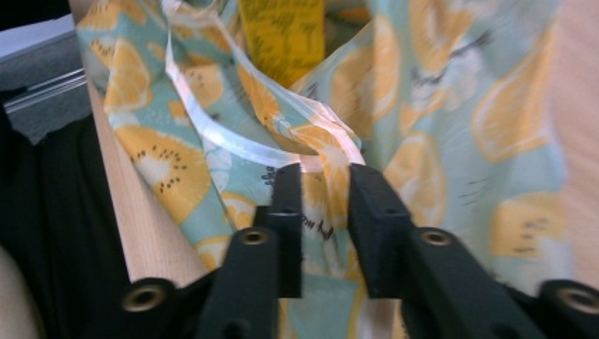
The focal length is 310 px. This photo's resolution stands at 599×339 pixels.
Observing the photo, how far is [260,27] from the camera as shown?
0.156 m

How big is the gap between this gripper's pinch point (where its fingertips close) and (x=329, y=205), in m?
0.022

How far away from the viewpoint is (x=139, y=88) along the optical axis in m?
0.193

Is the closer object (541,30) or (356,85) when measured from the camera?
(356,85)

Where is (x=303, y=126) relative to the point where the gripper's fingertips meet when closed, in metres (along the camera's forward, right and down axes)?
(0.048, -0.007, -0.029)

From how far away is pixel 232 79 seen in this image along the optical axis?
18.9 centimetres

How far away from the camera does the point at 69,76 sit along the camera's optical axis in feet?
3.707

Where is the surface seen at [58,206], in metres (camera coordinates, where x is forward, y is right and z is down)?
(0.251, -0.198, 0.031)

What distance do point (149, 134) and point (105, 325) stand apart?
150 mm

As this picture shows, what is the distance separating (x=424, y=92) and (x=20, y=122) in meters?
1.340

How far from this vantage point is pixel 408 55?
0.180 meters

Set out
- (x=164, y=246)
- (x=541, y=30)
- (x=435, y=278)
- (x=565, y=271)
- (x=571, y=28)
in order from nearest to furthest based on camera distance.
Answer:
(x=435, y=278) < (x=565, y=271) < (x=164, y=246) < (x=541, y=30) < (x=571, y=28)

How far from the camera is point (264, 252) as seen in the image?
0.215 feet

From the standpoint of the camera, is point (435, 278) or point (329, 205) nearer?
point (435, 278)

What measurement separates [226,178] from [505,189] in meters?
0.146

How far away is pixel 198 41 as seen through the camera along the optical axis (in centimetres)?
18.5

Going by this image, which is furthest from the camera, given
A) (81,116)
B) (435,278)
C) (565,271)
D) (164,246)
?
(81,116)

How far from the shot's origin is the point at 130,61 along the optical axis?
19.2 cm

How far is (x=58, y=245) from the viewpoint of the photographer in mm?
236

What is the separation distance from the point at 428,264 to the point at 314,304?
3.25 inches

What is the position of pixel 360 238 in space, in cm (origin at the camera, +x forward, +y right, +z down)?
(8.8, 1.8, 2.0)

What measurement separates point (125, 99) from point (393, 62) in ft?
0.531

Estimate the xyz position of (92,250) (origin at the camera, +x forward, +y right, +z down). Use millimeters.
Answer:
(234, -158, 63)

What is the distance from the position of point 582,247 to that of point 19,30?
5.467 ft

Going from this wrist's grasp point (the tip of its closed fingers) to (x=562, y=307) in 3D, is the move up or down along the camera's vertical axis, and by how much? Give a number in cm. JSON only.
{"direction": "down", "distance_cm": 1.8}

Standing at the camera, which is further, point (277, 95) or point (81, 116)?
point (81, 116)

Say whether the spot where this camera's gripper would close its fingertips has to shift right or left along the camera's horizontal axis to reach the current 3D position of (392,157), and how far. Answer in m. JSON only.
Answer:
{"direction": "right", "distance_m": 0.041}
